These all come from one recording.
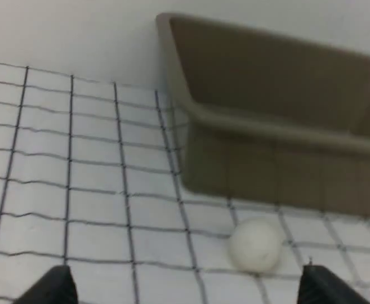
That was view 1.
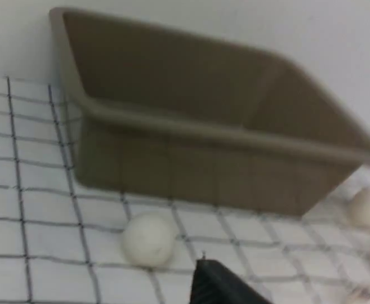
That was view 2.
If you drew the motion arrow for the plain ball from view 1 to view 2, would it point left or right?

left

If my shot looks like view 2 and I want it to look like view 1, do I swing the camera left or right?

left

